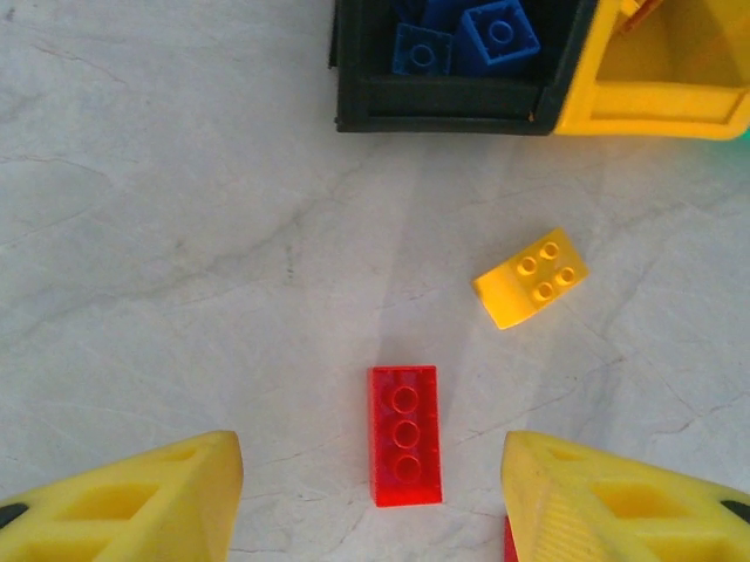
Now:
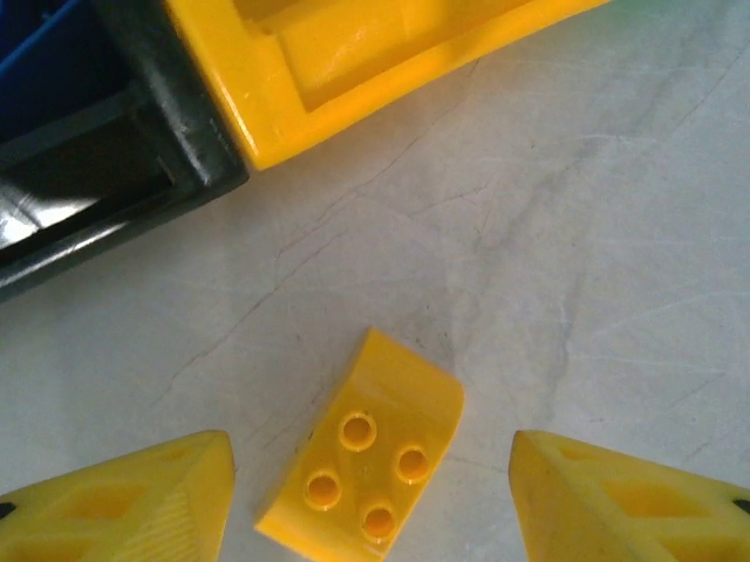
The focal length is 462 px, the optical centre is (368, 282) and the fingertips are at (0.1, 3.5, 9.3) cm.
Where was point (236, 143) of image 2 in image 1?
[561, 117]
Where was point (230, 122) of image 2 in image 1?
[565, 108]
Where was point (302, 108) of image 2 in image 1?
[589, 117]
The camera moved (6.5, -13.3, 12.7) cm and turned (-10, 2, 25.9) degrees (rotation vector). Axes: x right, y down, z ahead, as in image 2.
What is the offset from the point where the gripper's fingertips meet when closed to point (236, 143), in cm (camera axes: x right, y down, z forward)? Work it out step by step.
Same point in image 1: (561, 117)
Lens distortion: small
With the camera's turn undone = (561, 117) rotated by (10, -2, -25.9) degrees = (443, -49)
Shift in x = 443 - 236 = 207 px
Pixels from centre = 443 - 368 = 75 px
Depth = (focal length * move right - pixels from centre * move ahead) / shift = (462 * 6.5 - 75 * 12.7) / 207 = (3003 - 952.5) / 207 = 2050.5 / 207 = 9.9 cm
Right of the camera = (x - centre x) * depth / focal length = (236 - 368) * 9.9 / 462 = -2.8 cm
Down from the camera = (y - centre y) * depth / focal length = (143 - 282) * 9.9 / 462 = -3.0 cm
From the fingertips = (right, down, depth) - fingertips = (-2.8, -3.0, 9.9) - (0.1, 3.5, 9.3) = (-2.9, -6.5, 0.6) cm
Would the fingertips close on that exact spot? no
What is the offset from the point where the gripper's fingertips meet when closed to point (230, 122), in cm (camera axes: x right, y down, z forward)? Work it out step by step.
Same point in image 1: (565, 108)
Lens distortion: small
With the camera's turn undone = (565, 108) rotated by (10, -2, -25.9) degrees = (443, -61)
Shift in x = 443 - 230 = 213 px
Pixels from centre = 443 - 368 = 75 px
Depth = (focal length * move right - pixels from centre * move ahead) / shift = (462 * 6.5 - 75 * 12.7) / 213 = (3003 - 952.5) / 213 = 2050.5 / 213 = 9.6 cm
Right of the camera = (x - centre x) * depth / focal length = (230 - 368) * 9.6 / 462 = -2.9 cm
Down from the camera = (y - centre y) * depth / focal length = (122 - 282) * 9.6 / 462 = -3.3 cm
From the fingertips = (right, down, depth) - fingertips = (-2.9, -3.3, 9.6) - (0.1, 3.5, 9.3) = (-3.0, -6.8, 0.3) cm
Would the fingertips close on that exact spot? no
